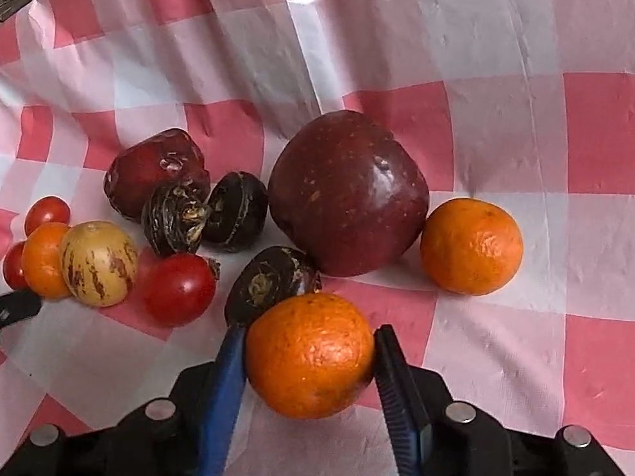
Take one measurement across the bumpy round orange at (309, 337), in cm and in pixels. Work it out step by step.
True span ≈ 3.8 cm
Edge pixels: (309, 290), (309, 419)
Span in pixels = 419 - 290 = 129 px
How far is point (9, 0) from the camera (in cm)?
68.9
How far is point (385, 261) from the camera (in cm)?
15.3
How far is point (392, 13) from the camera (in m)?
0.148
